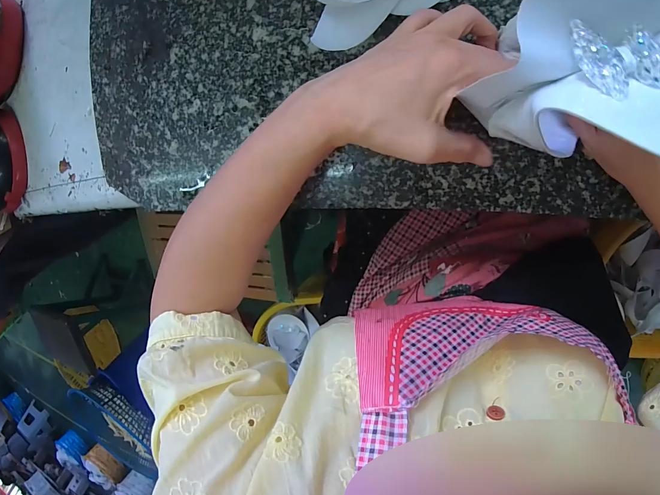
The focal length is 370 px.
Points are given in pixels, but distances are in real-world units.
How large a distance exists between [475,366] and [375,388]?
0.265 feet

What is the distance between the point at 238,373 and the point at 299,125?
0.156m

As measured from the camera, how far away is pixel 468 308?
0.897 ft

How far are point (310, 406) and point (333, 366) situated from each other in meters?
0.037

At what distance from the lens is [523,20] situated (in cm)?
10.9

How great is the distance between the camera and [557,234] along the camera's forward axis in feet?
1.192

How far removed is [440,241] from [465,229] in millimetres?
32

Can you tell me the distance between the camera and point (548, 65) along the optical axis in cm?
12.1

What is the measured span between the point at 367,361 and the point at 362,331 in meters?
0.030

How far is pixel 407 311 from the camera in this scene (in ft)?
0.898

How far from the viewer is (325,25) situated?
19.5 centimetres

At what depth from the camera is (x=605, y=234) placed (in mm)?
625

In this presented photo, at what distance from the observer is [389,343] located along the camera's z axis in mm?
238

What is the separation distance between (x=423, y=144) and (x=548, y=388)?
0.173 metres

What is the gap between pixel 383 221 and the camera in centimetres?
41.9

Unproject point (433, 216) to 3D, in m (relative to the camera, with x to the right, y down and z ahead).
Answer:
(0.111, -0.034, 0.382)

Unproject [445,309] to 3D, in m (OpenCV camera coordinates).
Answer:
(0.090, 0.049, 0.274)

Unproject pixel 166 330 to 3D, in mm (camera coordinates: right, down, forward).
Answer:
(-120, 57, 240)
